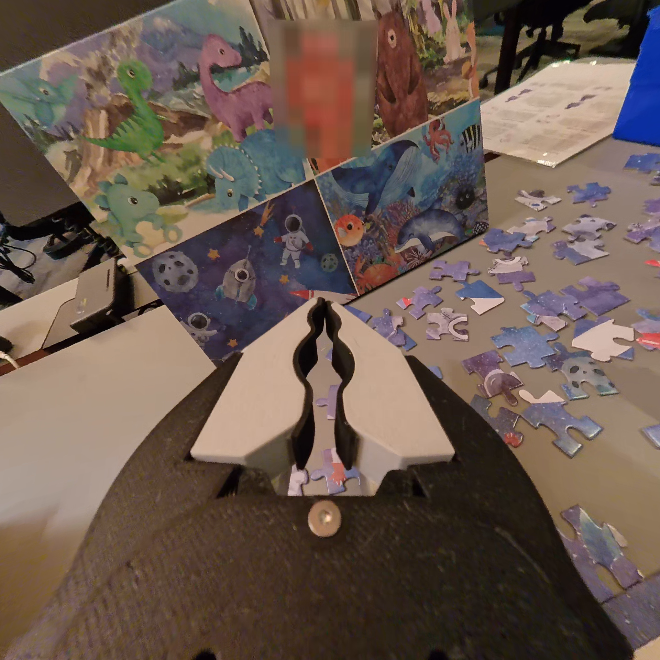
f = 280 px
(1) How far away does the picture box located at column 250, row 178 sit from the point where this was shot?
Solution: 0.203 metres
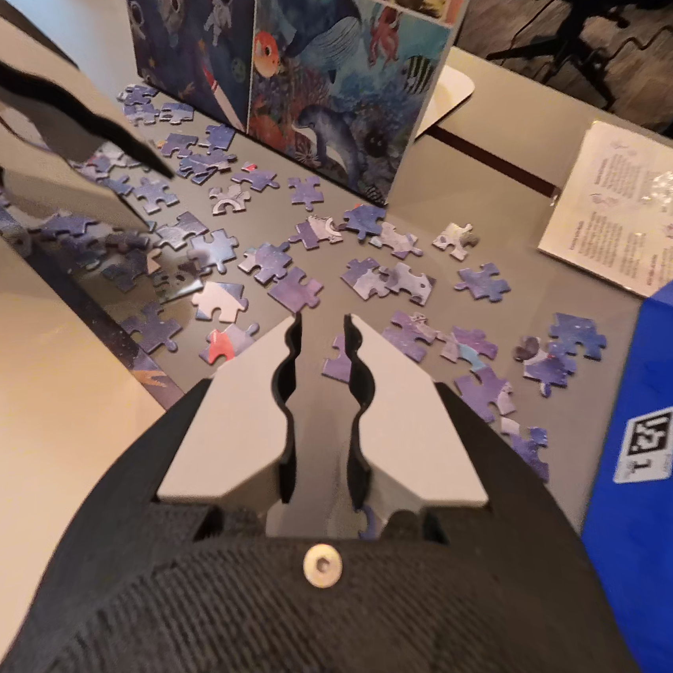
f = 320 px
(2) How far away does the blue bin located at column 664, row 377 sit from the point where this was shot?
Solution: 0.180 metres
